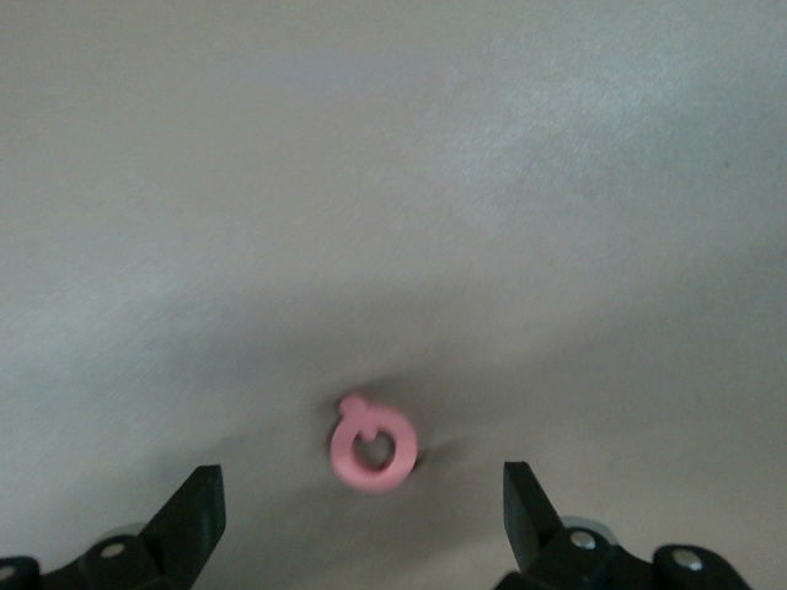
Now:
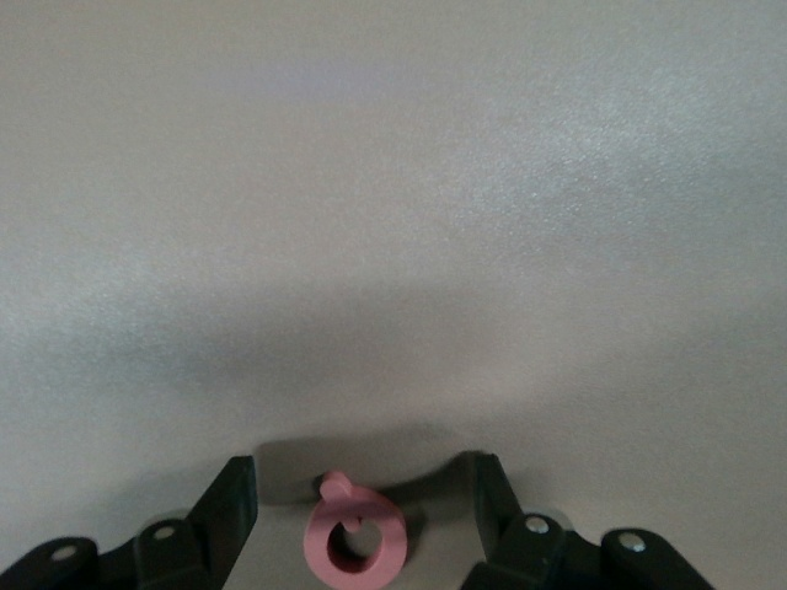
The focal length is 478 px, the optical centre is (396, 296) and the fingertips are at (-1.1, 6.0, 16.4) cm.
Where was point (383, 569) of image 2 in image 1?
[398, 469]
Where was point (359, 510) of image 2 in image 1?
[376, 422]
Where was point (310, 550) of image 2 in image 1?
[336, 456]
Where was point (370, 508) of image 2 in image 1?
[385, 419]
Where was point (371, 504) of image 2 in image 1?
[386, 416]
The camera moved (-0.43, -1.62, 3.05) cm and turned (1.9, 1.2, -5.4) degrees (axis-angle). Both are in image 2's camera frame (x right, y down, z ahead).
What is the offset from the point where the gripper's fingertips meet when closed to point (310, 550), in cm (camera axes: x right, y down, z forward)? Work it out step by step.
Match in image 1: (336, 456)
Lens distortion: small
Corrected for the turn = (336, 456) rotated by (-1.9, -1.2, 5.4) degrees = (309, 467)
Parallax in y = 467 − 550 = -83 px
Pixels from centre = 467 − 296 = 171 px
Depth = (focal length × move down − pixels from centre × move ahead) ÷ parallax = (478 × (-1.62) − 171 × 3.05) ÷ (-83) = (-774.36 − 521.55) ÷ (-83) = -1295.91 ÷ (-83) = 15.6 cm
Right of the camera = (x − centre x) × depth ÷ focal length = (310 − 396) × 15.6 ÷ 478 = -2.8 cm
Down from the camera = (y − centre y) × depth ÷ focal length = (550 − 296) × 15.6 ÷ 478 = 8.3 cm
Offset = (right, down, depth) − fingertips = (-2.8, 8.3, 15.6) − (-1.1, 6.0, 16.4) = (-1.7, 2.3, -0.8) cm
Is that point where the fingertips would close? no
